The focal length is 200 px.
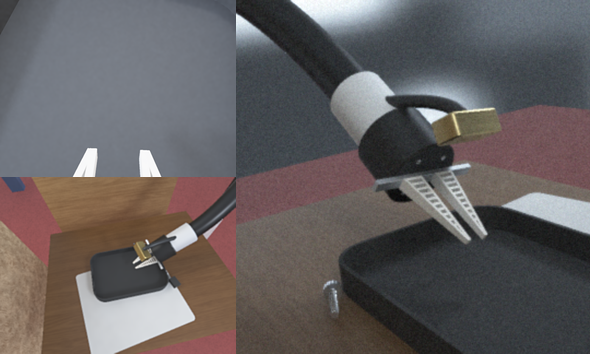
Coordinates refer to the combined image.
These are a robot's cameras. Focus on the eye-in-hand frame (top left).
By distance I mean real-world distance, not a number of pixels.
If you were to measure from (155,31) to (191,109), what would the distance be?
0.248 ft

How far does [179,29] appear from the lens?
18.1 centimetres

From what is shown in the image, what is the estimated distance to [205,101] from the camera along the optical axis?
15.6cm

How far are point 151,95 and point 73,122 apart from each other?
6.2cm

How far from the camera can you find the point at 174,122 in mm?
146

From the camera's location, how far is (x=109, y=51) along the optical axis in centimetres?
16.2

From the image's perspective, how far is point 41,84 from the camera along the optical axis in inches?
5.67

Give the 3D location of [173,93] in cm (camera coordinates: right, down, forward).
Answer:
(4.4, 0.4, 15.5)

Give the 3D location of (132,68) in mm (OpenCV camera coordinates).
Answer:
(12, -16, 159)

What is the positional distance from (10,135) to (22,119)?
0.012m

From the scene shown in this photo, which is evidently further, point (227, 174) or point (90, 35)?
point (90, 35)

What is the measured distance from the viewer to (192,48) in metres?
0.175

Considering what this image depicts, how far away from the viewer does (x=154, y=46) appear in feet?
0.557

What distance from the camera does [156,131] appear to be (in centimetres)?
14.2

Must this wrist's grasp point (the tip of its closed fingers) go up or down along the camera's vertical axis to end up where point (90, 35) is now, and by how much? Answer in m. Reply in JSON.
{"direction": "up", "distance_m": 0.074}

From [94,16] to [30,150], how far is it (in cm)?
11.9

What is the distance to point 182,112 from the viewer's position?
0.150m

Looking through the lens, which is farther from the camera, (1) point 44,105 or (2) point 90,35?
(2) point 90,35

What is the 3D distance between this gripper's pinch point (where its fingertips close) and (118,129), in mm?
50

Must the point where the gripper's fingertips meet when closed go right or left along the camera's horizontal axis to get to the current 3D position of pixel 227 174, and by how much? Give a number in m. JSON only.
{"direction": "right", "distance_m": 0.076}

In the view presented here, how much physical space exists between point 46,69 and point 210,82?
132mm

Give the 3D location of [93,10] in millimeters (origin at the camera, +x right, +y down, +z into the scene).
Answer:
(-22, -70, 177)

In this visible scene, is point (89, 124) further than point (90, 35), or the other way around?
point (90, 35)

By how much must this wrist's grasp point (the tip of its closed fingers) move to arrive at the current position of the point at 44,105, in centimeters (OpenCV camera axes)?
(-5.2, -1.8, 5.0)

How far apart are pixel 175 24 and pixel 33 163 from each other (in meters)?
0.162
